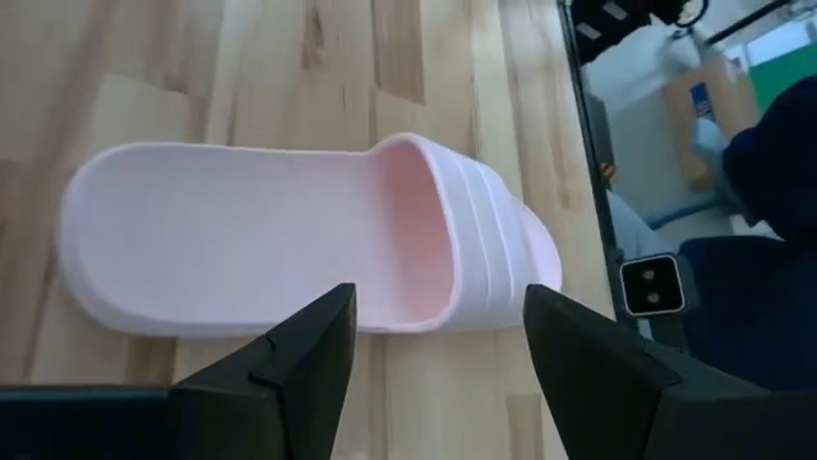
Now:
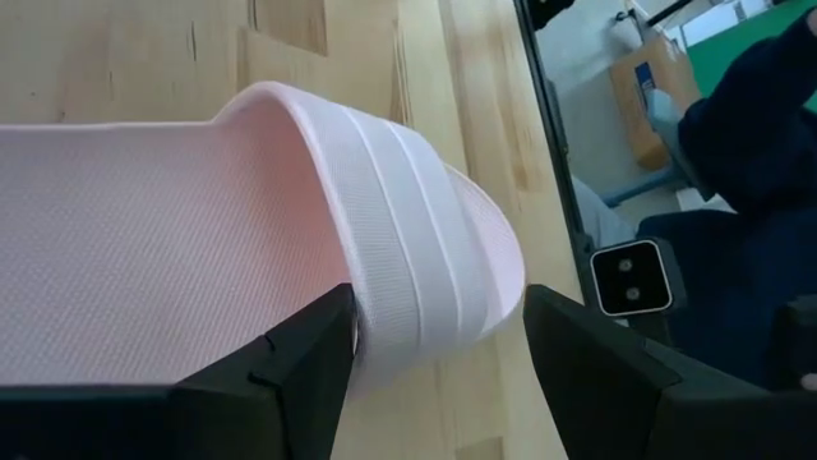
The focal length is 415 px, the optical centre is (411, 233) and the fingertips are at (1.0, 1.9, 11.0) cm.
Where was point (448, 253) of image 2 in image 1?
[510, 261]
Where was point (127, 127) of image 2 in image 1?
[309, 154]
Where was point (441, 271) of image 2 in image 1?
[504, 273]
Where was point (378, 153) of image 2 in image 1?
[471, 187]
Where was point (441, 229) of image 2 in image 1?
[507, 243]
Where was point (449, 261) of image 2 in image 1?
[510, 266]
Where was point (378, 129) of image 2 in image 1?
[471, 169]
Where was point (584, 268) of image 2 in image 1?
[614, 276]
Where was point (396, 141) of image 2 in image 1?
[481, 178]
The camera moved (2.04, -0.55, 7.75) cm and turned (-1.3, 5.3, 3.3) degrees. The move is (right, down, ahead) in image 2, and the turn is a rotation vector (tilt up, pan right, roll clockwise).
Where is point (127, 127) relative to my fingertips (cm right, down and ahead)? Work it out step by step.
In image 1: (309, 154)
Lens distortion: small
Without the rotation = (309, 154) rotated by (1.3, -5.3, -3.3) degrees = (262, 149)
Parallax in x = 262 - 127 = 135 px
Pixels from centre = 262 - 411 = -149 px
Depth = (focal length * move right - pixels from centre * move ahead) / parallax = (415 * 2.04 - (-149) * 7.75) / 135 = (846.6 - (-1154.75)) / 135 = 2001.35 / 135 = 14.8 cm
Right of the camera ≈ -10.3 cm
Down from the camera ≈ -3.8 cm
From the fingertips = (right, down, depth) - fingertips = (-10.3, -3.8, 14.8) - (1.0, 1.9, 11.0) = (-11.3, -5.7, 3.8) cm
Would closing now pinch that exact spot? no
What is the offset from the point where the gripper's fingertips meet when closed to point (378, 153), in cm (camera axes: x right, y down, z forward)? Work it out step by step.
In image 1: (471, 187)
Lens distortion: small
Without the rotation = (471, 187) rotated by (1.3, -5.3, -3.3) degrees = (429, 176)
Parallax in x = 429 - 378 = 51 px
Pixels from centre = 429 - 411 = 18 px
Depth = (focal length * move right - pixels from centre * move ahead) / parallax = (415 * 2.04 - 18 * 7.75) / 51 = (846.6 - 139.5) / 51 = 707.1 / 51 = 13.9 cm
Right of the camera = (x - centre x) * depth / focal length = (378 - 411) * 13.9 / 415 = -1.1 cm
Down from the camera = (y - centre y) * depth / focal length = (153 - 233) * 13.9 / 415 = -2.7 cm
From the fingertips = (right, down, depth) - fingertips = (-1.1, -2.7, 13.9) - (1.0, 1.9, 11.0) = (-2.1, -4.6, 2.9) cm
Would closing now pinch that exact spot? no
